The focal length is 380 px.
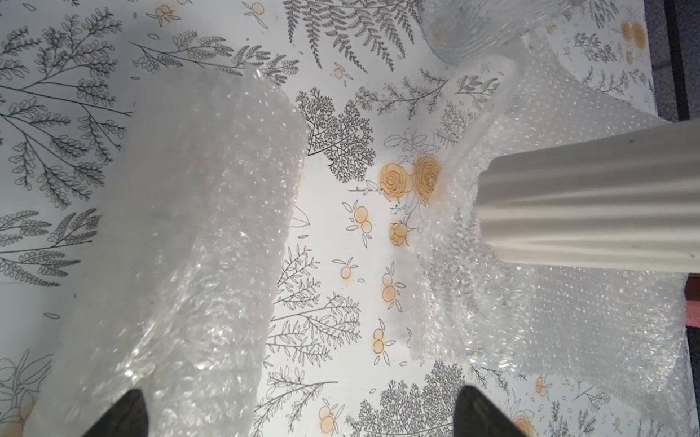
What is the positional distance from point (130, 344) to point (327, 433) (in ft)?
0.56

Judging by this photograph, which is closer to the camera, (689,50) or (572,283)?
(572,283)

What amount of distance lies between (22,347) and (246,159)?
138mm

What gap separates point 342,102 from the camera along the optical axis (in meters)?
0.29

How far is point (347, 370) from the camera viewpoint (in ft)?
0.91

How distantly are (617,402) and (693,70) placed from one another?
506 millimetres

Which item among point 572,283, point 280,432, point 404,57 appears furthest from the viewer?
point 572,283

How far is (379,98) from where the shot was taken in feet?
1.01

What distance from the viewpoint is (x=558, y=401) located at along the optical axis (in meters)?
0.43

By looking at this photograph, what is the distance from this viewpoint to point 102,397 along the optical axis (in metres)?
0.13

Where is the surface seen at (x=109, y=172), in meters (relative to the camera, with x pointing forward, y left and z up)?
(0.189, 0.131, 0.023)

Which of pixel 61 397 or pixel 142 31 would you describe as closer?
pixel 61 397

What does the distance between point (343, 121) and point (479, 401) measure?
0.22 meters

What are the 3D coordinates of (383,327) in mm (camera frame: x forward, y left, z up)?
(298, -22, -75)

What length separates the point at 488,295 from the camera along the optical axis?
1.211 ft

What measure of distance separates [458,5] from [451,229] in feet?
0.57

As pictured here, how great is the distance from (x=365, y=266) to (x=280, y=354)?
0.09 meters

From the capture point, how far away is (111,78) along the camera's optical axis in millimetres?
191

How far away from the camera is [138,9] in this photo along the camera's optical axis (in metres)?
0.20

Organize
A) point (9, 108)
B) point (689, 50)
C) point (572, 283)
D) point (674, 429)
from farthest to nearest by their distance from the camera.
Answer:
point (689, 50) → point (674, 429) → point (572, 283) → point (9, 108)

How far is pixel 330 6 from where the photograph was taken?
0.28 m

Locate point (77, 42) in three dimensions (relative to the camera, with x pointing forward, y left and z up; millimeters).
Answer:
(181, 148, 90)

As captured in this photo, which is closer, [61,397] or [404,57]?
[61,397]
